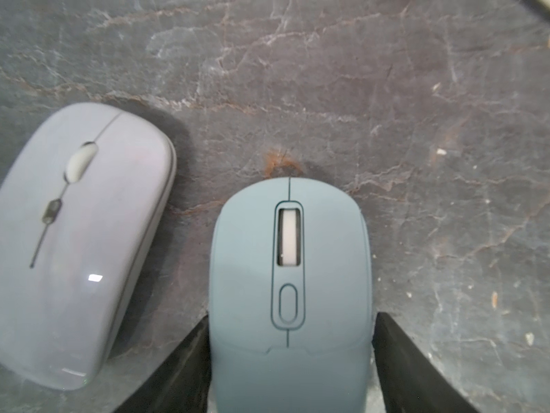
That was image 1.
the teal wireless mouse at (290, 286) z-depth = 7 cm
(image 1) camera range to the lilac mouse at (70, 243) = 9 cm
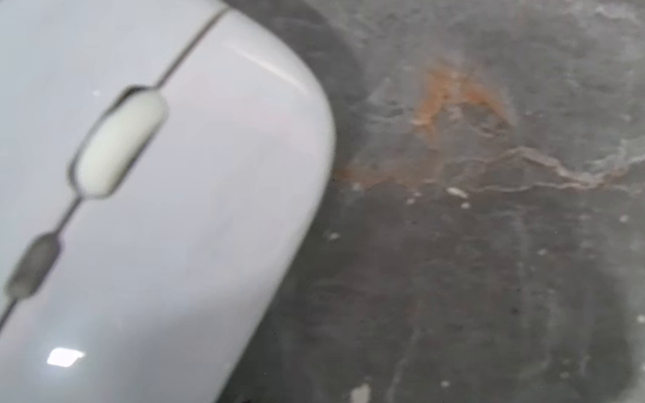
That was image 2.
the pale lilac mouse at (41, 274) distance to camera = 8 cm
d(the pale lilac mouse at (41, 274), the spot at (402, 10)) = 7 cm
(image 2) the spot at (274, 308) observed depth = 10 cm
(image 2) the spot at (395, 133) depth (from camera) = 10 cm
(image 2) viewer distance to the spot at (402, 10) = 9 cm
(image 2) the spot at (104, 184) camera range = 8 cm
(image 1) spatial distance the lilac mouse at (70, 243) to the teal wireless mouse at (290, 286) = 8 cm
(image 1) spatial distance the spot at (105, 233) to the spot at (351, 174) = 10 cm
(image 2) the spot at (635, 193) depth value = 9 cm
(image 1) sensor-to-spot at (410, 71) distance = 10 cm
